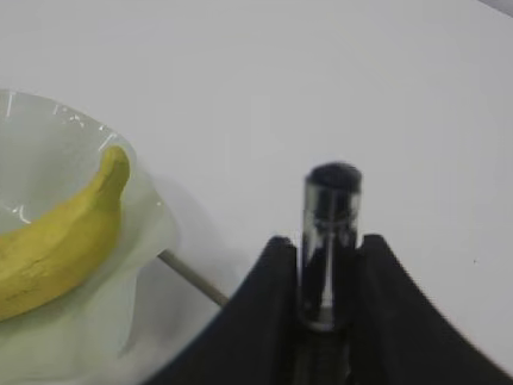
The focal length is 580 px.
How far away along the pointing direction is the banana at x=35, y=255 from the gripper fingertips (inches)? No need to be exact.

5 in

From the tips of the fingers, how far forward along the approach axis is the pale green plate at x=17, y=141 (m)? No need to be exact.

0.22 m

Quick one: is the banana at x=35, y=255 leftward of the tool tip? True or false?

true

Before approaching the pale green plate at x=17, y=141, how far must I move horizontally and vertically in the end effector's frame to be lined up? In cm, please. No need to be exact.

18 cm left / 8 cm down

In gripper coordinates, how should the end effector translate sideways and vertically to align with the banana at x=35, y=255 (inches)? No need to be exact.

5 in left / 4 in down

